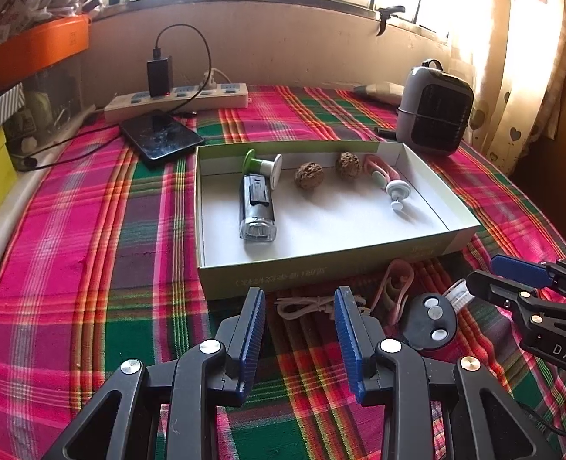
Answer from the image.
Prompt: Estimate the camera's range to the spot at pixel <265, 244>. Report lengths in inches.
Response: 8.2 in

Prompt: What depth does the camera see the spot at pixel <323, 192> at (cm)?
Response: 26.2 cm

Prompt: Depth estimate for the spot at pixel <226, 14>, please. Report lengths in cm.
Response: 41.6 cm

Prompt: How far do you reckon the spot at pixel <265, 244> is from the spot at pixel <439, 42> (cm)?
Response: 76.7 cm

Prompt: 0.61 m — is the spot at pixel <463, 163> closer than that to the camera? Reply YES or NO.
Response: YES

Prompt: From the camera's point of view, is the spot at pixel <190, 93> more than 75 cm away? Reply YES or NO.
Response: NO

